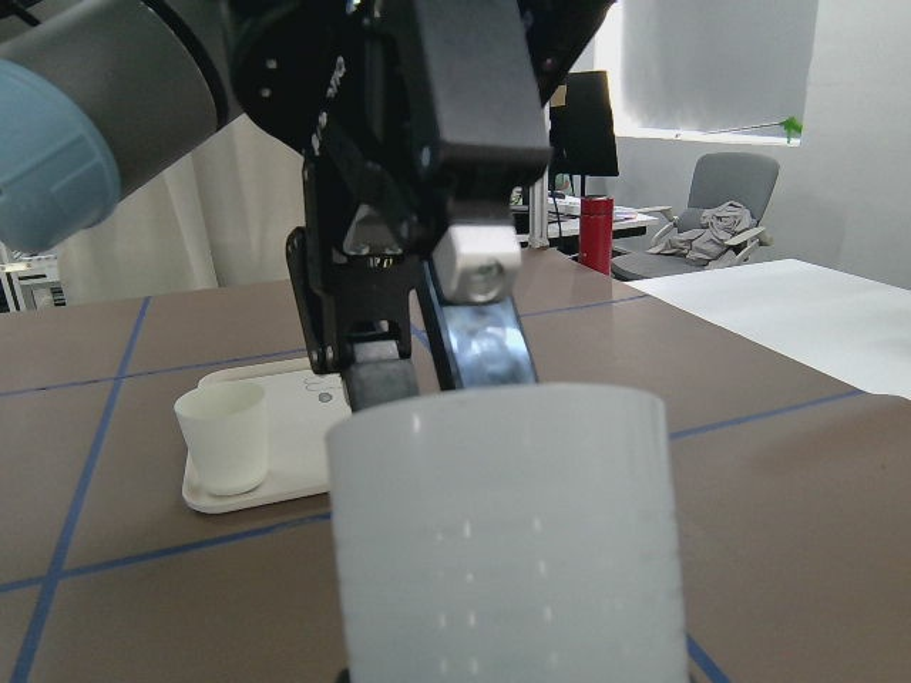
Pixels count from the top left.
- the white cup near <222, 413> depth value: 59.3 centimeters
- the white cup near <222, 413> tip-to-tip length: 10.1 centimeters
- the white cup near <222, 413>_width: 6.5 centimeters
